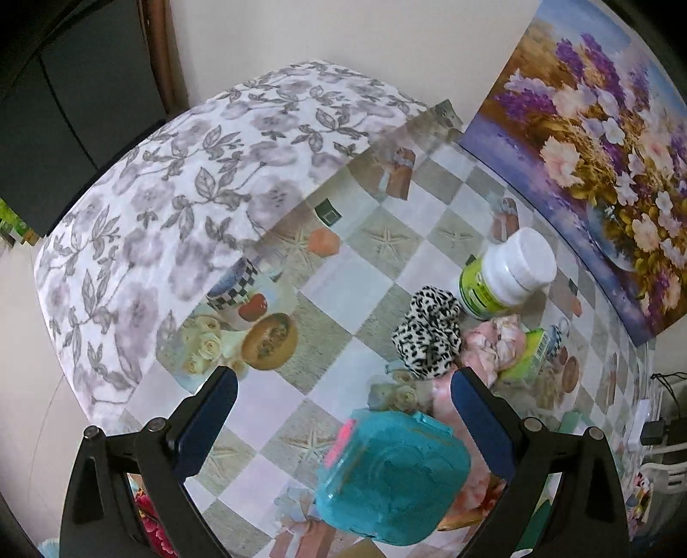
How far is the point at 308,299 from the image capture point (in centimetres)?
23.2

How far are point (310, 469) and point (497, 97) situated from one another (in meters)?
0.517

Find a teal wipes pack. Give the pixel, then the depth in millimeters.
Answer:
(393, 474), 116 millimeters

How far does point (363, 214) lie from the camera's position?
269 mm

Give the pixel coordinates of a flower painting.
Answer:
[601, 142]

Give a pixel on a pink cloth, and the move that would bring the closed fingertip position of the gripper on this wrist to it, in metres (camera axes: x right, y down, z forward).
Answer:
(494,344), offset (0.140, 0.010, 0.080)

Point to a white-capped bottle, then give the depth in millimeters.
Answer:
[507,275], 182 millimeters

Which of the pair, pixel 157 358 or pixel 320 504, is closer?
pixel 320 504

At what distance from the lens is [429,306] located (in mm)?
220

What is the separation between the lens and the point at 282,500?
0.173 m

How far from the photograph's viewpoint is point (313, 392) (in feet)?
0.686

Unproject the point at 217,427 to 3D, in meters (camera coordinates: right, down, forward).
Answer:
(-0.048, 0.051, 0.084)

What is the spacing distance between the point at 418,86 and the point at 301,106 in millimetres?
239

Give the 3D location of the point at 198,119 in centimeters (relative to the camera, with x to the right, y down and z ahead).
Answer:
(-23.0, -28.0, 30.5)

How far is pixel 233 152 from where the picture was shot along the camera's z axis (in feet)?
0.937

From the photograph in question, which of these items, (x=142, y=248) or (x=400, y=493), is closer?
(x=400, y=493)

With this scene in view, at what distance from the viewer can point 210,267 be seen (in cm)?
23.2

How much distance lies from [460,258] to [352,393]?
0.187 meters

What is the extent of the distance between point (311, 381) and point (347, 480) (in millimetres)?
104

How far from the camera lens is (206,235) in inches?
9.55

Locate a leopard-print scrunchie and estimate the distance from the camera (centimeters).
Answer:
(427, 333), 19.4 centimeters

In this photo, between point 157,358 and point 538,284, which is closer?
point 538,284
